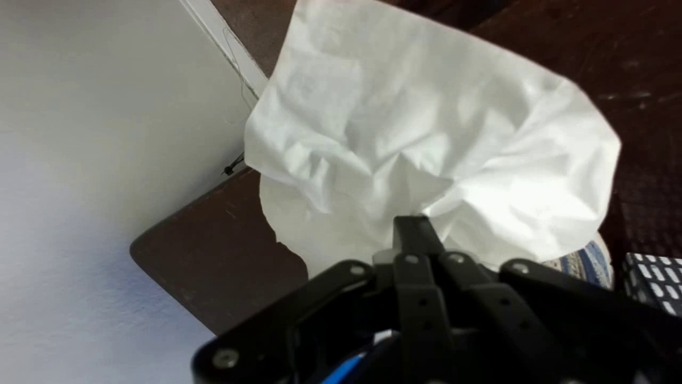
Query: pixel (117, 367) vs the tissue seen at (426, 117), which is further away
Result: pixel (117, 367)
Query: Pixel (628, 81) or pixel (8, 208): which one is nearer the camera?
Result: pixel (628, 81)
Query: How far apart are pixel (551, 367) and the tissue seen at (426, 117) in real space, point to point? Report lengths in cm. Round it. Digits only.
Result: 12
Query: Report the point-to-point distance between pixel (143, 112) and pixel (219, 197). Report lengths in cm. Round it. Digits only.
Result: 61
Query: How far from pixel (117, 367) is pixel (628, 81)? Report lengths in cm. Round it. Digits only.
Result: 77
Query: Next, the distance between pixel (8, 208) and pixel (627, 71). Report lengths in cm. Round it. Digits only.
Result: 79
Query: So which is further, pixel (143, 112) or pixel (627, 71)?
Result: pixel (143, 112)
